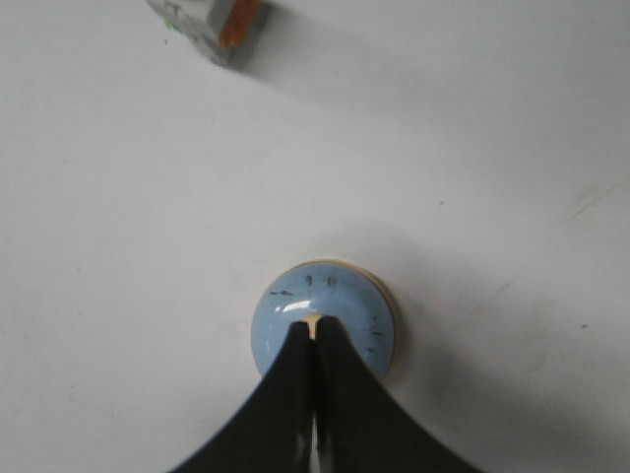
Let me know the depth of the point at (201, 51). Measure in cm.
23.0 cm

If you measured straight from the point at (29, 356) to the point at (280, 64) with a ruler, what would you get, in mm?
180 mm

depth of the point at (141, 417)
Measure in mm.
220 mm

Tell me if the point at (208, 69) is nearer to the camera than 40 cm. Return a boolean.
True

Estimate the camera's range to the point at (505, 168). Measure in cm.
21.7 cm

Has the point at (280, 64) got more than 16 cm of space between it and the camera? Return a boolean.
True

